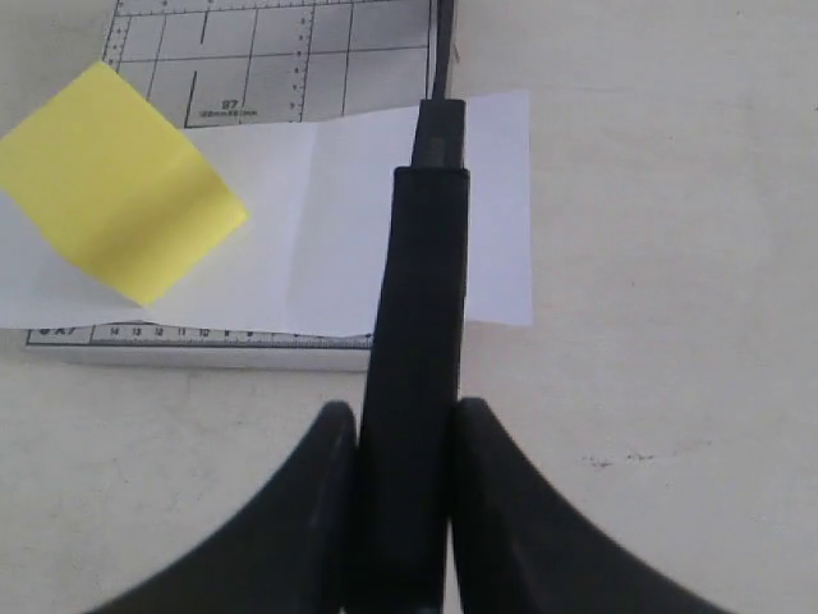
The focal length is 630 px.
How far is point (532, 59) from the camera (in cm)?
33.8
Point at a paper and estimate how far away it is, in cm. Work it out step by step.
Location: (111, 184)
Endpoints: (51, 244), (178, 130)
Size in the image = √((178 − 51)² + (244 − 130)²) = 171 px
True size ≈ 5.9 cm
Distance from the camera = focal length × true size ÷ size in the image = 630 × 5.9 ÷ 171 = 21.7 cm
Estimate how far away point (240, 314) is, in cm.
26.8
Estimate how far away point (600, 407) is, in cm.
27.0
